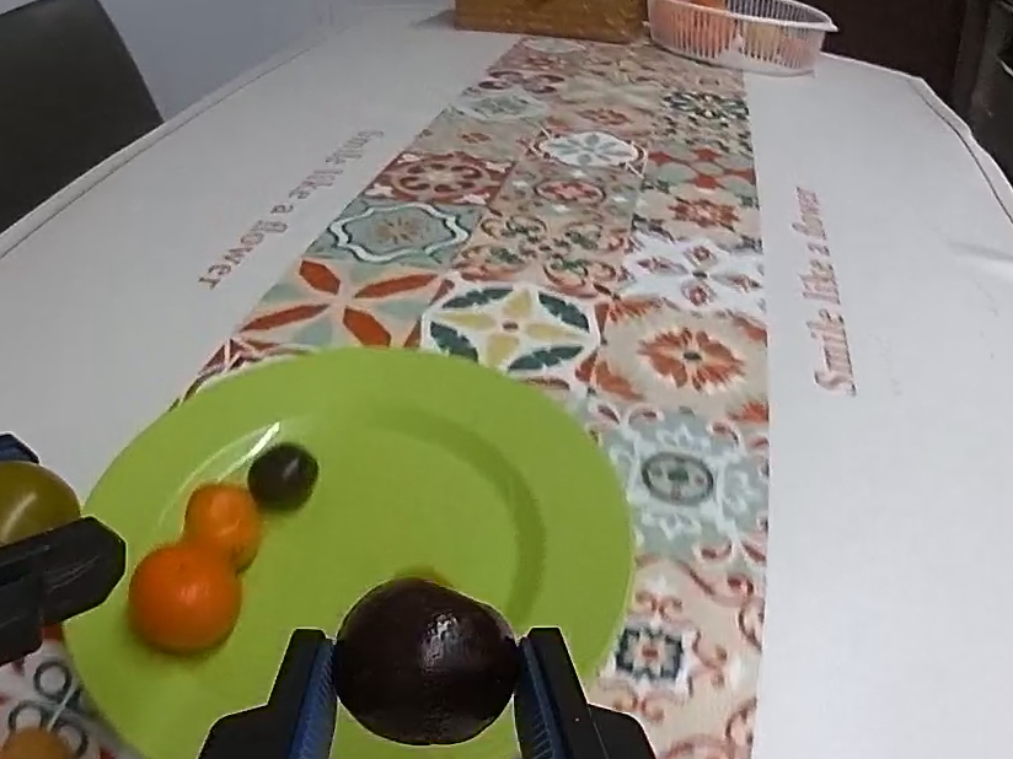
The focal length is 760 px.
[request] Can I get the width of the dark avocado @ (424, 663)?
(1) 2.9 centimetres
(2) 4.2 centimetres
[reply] 1
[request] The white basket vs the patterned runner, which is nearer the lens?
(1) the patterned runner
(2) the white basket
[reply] 1
